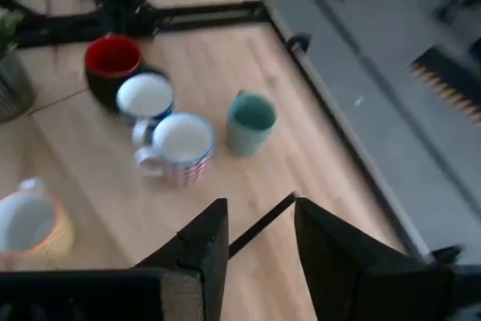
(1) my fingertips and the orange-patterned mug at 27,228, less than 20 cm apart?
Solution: Nope.
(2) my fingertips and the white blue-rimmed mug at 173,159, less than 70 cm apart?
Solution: Yep.
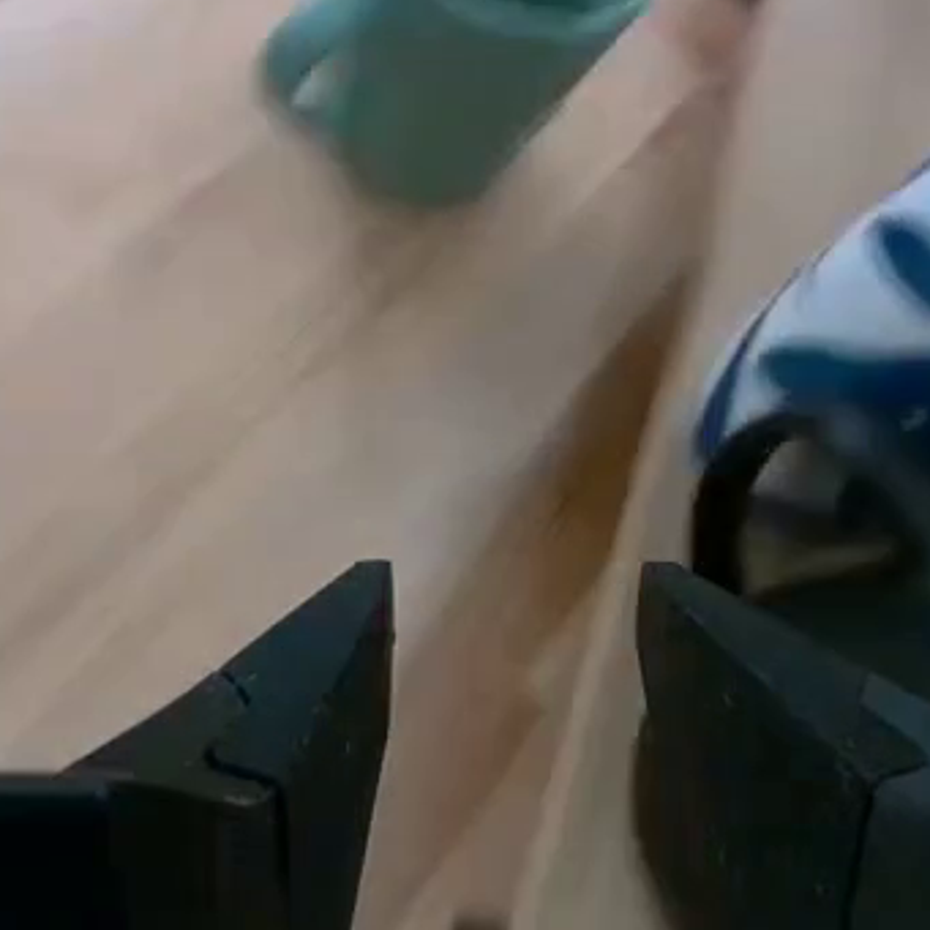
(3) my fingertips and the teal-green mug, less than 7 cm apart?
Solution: Nope.
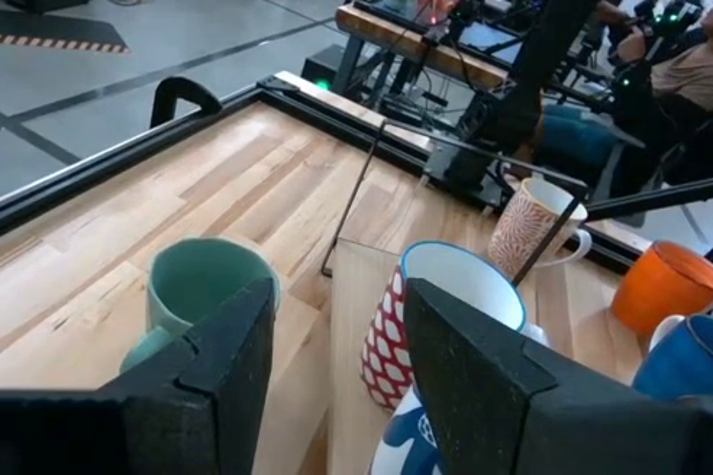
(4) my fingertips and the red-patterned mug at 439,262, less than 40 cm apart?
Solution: Yep.
